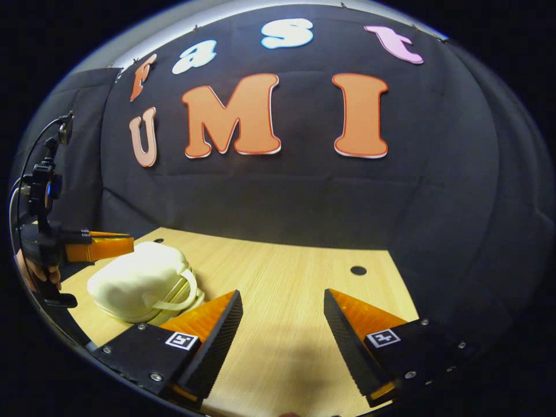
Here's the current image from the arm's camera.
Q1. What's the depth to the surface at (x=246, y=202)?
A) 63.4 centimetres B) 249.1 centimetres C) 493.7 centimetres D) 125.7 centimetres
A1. A)

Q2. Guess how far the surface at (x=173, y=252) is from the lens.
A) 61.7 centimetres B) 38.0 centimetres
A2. B)

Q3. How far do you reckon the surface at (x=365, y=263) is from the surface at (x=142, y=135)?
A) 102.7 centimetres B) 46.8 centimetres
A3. A)

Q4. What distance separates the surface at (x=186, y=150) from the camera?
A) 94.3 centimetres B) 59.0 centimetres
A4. B)

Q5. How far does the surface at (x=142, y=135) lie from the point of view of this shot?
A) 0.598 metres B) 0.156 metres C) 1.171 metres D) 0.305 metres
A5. A)

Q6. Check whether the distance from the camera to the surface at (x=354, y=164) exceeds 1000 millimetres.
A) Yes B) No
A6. B)

